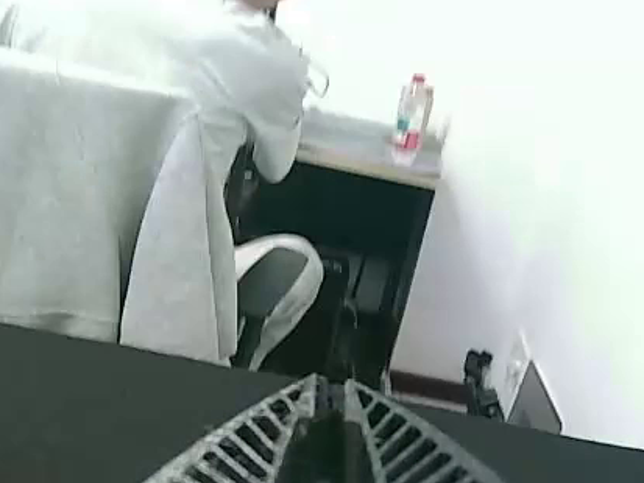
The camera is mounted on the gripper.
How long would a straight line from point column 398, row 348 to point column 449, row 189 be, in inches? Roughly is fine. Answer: That's roughly 21 in.
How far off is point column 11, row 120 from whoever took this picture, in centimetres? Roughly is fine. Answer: 76 cm, roughly.
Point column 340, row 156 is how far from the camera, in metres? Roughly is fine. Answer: The camera is 1.90 m from point column 340, row 156.
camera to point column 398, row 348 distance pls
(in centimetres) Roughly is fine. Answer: I'd say 229 cm.
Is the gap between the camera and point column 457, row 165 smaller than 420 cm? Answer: yes
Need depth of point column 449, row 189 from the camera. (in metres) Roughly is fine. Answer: Roughly 2.26 m from the viewpoint.
